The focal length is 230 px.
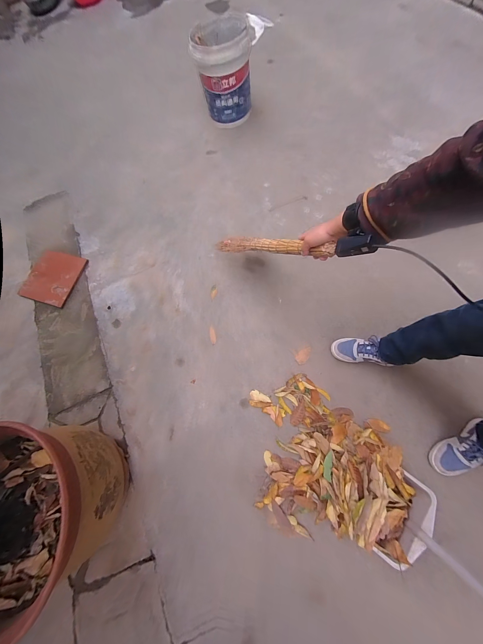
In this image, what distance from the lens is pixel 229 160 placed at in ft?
4.300

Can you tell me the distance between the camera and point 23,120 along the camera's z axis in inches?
62.11

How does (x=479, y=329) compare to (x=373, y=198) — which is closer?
(x=373, y=198)

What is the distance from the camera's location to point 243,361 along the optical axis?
3.107ft

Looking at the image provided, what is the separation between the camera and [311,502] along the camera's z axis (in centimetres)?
75.8

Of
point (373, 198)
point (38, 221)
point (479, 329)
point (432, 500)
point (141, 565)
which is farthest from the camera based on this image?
point (38, 221)

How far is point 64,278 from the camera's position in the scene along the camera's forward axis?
1162mm

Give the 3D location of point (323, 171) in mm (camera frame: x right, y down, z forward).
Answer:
(419, -768, 1190)

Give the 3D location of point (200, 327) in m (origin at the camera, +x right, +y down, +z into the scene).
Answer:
(-0.176, 0.022, 1.010)

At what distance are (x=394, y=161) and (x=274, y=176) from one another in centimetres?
60.1

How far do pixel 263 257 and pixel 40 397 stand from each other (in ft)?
3.718

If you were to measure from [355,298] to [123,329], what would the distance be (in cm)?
101.4

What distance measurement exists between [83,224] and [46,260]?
0.272 metres

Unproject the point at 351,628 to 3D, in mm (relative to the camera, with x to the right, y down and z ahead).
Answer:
(412, 1149, 874)

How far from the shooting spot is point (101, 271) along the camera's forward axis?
1.154m

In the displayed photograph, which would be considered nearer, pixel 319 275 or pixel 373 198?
pixel 373 198

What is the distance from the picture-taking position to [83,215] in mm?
1315

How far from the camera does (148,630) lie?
72.0cm

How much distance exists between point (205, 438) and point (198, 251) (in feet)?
2.711

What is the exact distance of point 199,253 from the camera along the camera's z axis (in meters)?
1.126

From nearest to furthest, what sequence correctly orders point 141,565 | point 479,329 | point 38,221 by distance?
point 479,329
point 141,565
point 38,221

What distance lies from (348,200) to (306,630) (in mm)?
1732

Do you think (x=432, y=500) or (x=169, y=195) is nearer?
(x=432, y=500)
